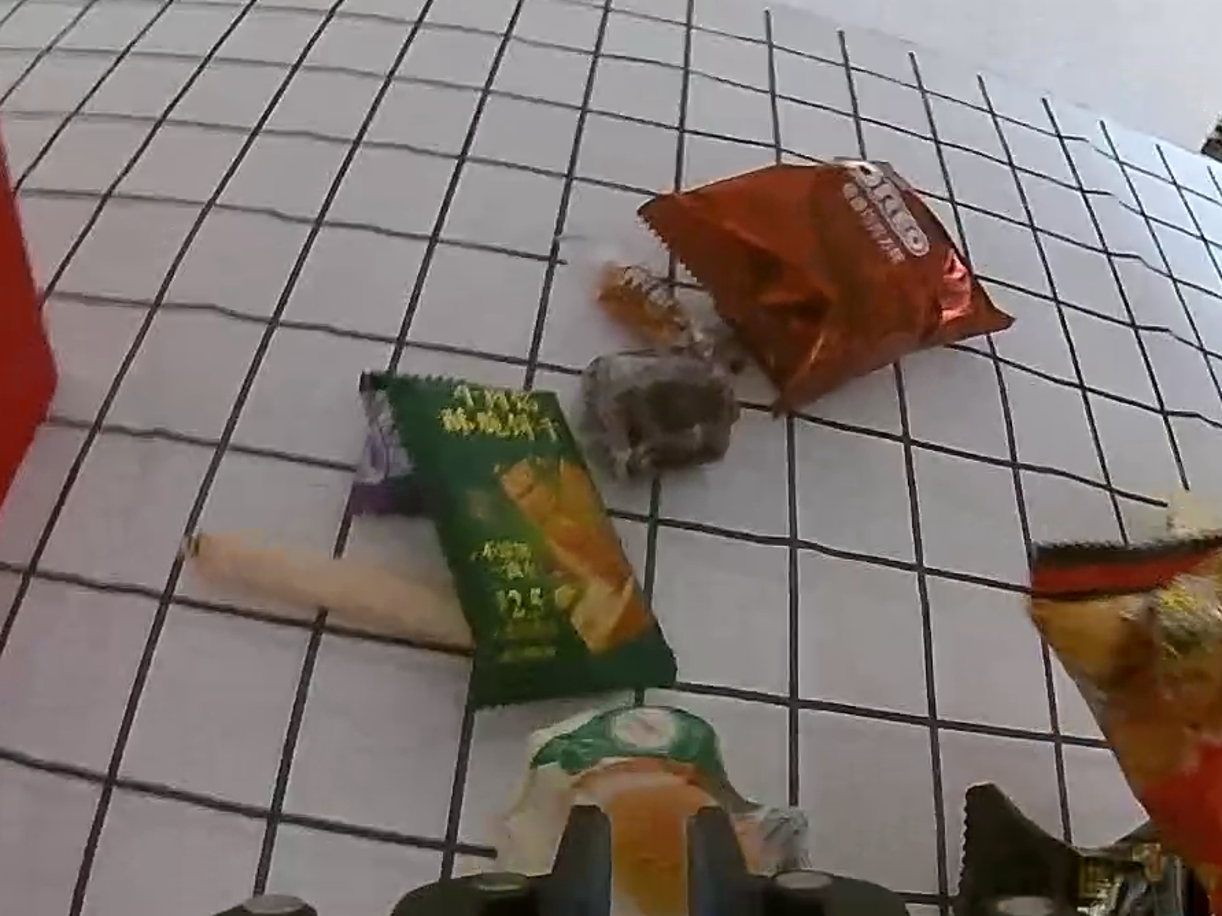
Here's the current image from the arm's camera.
From the camera's view, the small purple packet at column 387, row 486 is not on which side of the dark snack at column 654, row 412: right or left?
right
Tapping the dark snack on its right side as the camera sees it: will that move the dark snack away from the small purple packet at column 387, row 486?
no
Scrolling through this picture from its upper end, which of the green cracker packet at column 556, row 609 or the dark snack do you come across first?
the dark snack
From the point of view of a person staring straight into this camera, is the red-brown chip bag at column 830, row 263 toward their left or right?
left
